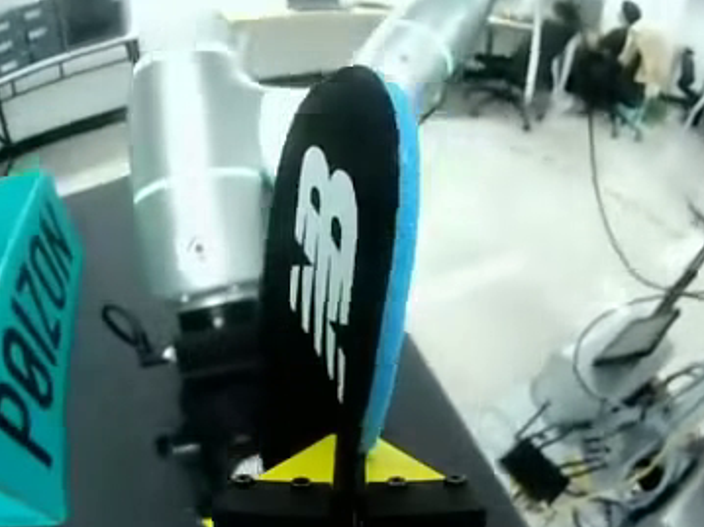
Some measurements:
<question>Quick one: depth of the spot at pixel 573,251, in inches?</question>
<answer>approximately 71.8 inches</answer>
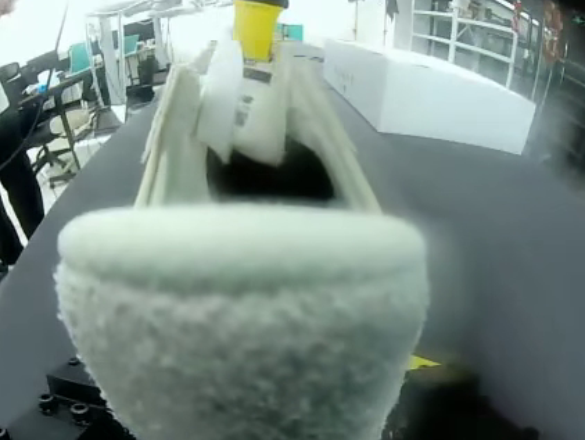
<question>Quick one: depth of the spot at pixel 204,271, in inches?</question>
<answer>approximately 1.5 inches</answer>
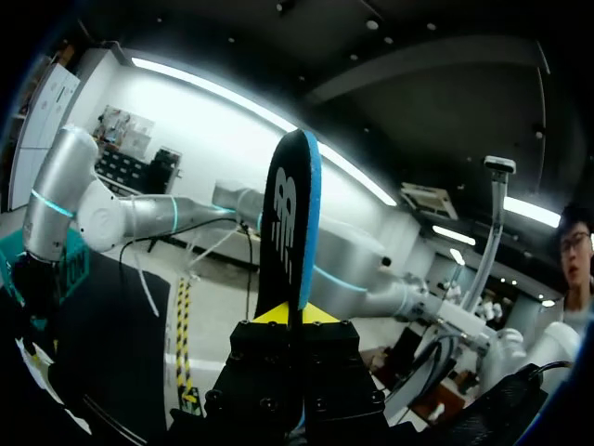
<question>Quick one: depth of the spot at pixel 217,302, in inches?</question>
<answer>approximately 79.1 inches</answer>
